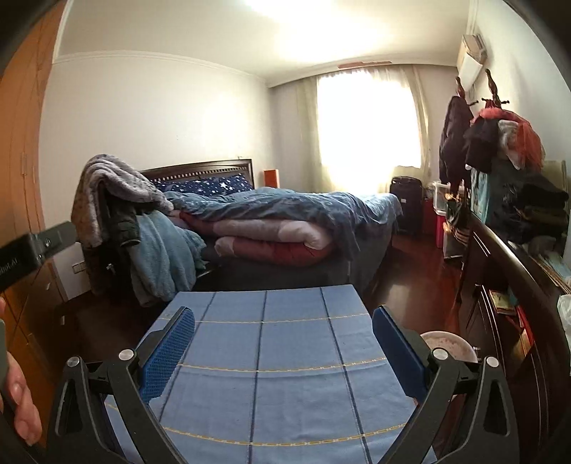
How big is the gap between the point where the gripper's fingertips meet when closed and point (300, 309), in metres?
0.460

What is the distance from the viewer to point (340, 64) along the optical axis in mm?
2417

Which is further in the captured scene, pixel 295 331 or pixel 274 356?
pixel 295 331

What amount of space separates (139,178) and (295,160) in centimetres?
308.6

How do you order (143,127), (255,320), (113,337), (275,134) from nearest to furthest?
(255,320)
(113,337)
(143,127)
(275,134)

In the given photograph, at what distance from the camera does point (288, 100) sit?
3205 millimetres

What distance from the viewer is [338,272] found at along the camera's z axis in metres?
0.766

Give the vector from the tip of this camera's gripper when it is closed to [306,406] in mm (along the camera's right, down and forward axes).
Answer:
(39, 229, 160)

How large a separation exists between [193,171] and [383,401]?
2738mm

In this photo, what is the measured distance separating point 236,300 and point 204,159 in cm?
246.9

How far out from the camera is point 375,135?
2659 millimetres

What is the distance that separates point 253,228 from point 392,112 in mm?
2887

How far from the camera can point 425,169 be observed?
2406 mm

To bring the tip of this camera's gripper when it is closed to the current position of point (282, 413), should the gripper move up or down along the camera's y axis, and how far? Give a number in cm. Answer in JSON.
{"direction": "down", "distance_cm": 23.7}

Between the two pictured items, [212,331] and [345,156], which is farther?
[345,156]

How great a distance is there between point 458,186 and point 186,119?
2.971 m

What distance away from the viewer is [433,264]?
1741 mm

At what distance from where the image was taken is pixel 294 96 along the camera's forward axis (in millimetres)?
3119

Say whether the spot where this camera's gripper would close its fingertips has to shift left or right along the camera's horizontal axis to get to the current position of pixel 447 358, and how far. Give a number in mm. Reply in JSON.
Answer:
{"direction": "right", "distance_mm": 61}

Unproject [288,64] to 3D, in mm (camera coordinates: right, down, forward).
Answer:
(105, -2847, 2572)

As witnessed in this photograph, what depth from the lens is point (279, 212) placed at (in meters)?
0.817

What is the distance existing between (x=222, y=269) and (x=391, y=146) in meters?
2.837

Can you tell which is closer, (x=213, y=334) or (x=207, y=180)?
(x=213, y=334)

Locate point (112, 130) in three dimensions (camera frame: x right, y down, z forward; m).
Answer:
(-1.732, -1.175, 1.486)

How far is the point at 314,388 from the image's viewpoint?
12.72 inches

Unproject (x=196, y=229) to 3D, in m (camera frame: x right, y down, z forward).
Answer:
(-0.470, -0.088, 1.141)

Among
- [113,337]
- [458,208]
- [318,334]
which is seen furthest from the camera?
[458,208]
